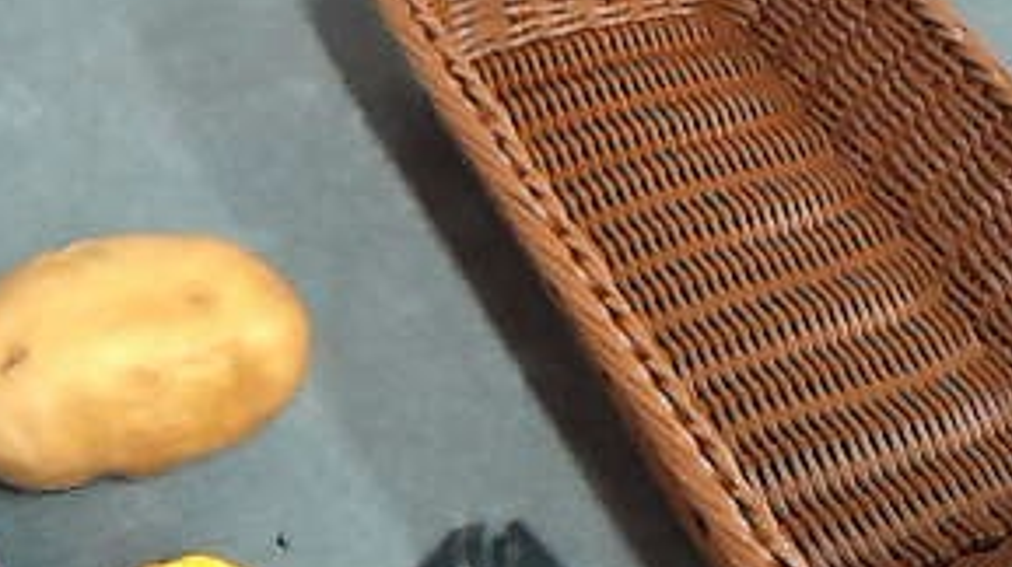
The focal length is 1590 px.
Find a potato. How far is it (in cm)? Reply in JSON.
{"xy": [131, 355], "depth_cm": 39.6}
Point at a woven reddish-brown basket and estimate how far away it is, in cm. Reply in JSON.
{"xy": [926, 383], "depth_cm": 51.0}
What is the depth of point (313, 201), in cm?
51.3
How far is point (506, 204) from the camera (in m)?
0.451
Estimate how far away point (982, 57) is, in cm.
53.6
